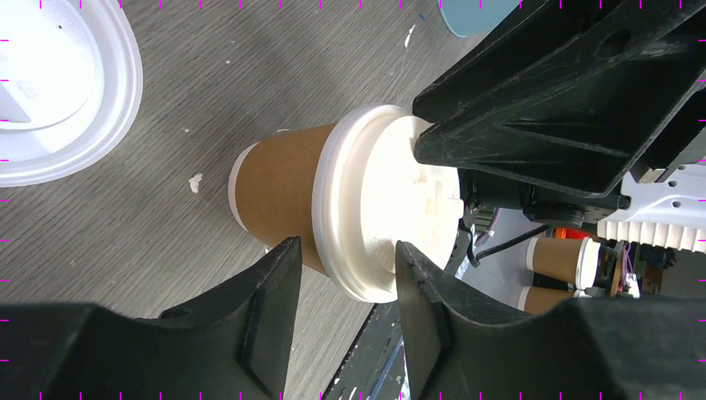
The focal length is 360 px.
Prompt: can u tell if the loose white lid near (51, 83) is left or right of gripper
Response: left

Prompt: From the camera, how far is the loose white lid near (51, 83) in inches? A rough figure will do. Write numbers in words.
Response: five inches

